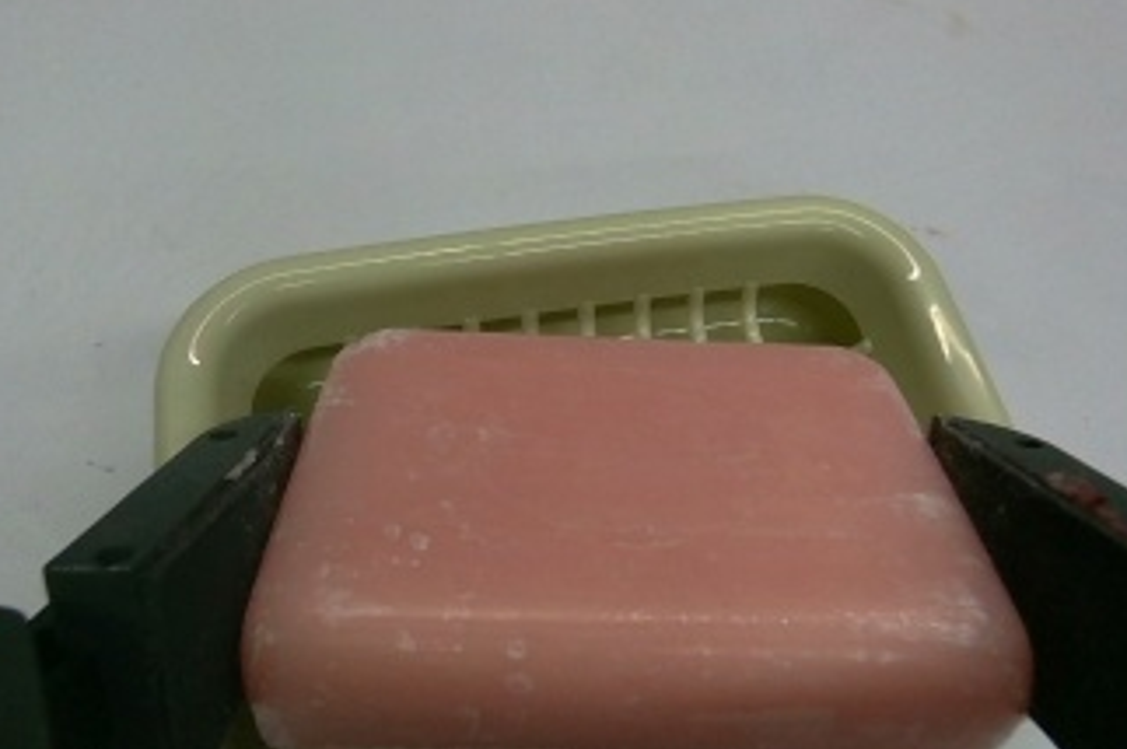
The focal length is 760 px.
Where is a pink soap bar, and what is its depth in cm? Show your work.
Position in the image: (631, 572)
Edges: (269, 549), (990, 566)
Size in pixels = √((990 − 269)² + (566 − 549)²) = 721 px
Real size ≈ 6.9 cm
Distance from the camera = focal length × real size / size in pixels = 760 × 6.9 / 721 = 7.3 cm
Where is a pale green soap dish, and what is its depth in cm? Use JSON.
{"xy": [775, 271], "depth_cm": 12.9}
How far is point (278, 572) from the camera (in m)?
0.070
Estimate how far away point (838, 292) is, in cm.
13.0
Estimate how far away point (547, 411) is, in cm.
8.2
